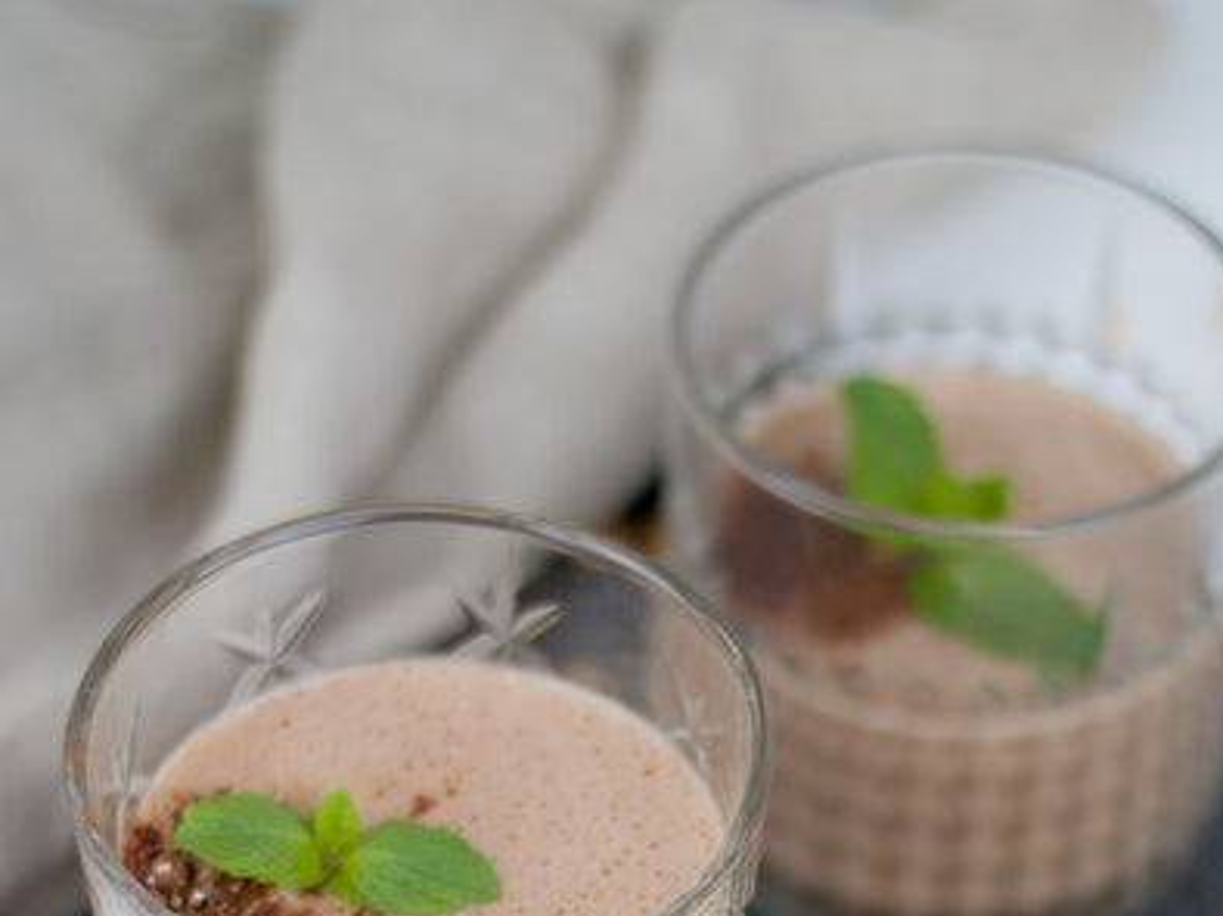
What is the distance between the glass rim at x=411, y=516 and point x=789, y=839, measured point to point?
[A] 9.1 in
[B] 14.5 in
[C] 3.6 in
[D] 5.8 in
C
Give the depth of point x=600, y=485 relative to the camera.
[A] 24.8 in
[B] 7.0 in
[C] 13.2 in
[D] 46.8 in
A
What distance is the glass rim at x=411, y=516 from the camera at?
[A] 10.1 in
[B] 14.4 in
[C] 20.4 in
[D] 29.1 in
C
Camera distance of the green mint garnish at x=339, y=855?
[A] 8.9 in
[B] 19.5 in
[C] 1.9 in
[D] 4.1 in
B
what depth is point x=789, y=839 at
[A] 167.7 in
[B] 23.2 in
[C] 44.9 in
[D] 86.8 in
B
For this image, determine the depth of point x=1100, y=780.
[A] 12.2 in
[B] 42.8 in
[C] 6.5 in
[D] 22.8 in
D
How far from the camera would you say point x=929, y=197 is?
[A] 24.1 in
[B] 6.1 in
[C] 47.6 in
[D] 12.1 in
A
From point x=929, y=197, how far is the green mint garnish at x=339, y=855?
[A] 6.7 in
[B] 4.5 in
A
